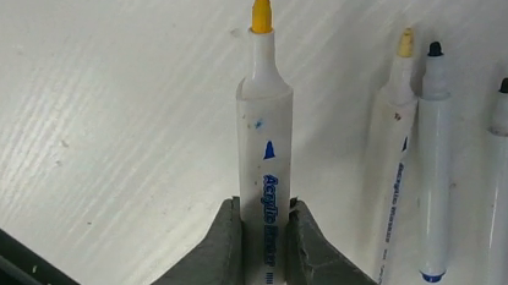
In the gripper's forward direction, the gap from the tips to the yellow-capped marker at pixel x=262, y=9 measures 1.2 centimeters.
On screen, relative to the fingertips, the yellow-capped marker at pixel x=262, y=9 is higher.
